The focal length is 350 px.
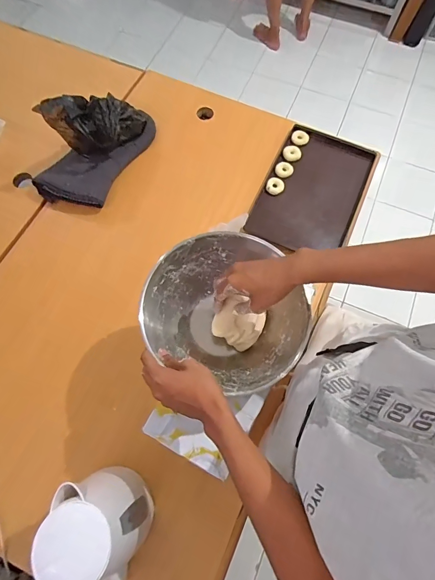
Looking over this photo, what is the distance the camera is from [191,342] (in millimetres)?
617

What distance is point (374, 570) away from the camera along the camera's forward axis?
0.816ft

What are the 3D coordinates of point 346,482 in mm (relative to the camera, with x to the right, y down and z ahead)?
(118, 176, 318)

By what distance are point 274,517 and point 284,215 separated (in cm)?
70.8

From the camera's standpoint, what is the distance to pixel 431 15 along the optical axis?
6.186ft

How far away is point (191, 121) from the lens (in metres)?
0.976

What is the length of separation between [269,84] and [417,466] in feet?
7.199

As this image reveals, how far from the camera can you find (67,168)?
845mm

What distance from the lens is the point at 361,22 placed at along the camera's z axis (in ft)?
6.594

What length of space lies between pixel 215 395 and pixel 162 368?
0.276 ft

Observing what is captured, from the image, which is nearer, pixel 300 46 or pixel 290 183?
pixel 290 183

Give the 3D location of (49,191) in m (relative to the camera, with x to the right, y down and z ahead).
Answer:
(-0.415, -0.242, 0.861)

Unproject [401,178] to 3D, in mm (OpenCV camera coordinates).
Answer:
(977, -591, 1846)

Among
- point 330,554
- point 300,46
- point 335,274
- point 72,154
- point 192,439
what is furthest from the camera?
point 300,46

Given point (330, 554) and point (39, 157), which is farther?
point (39, 157)

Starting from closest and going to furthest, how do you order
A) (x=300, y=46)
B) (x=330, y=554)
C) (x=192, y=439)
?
(x=330, y=554), (x=192, y=439), (x=300, y=46)

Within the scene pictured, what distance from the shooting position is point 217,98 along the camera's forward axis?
3.229 feet

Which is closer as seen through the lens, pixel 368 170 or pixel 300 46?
pixel 368 170

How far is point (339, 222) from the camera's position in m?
0.902

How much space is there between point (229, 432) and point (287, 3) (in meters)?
2.451

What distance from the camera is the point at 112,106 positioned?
818 mm

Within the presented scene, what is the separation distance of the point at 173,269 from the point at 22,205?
0.516 m

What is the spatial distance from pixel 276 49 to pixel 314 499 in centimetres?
229.3
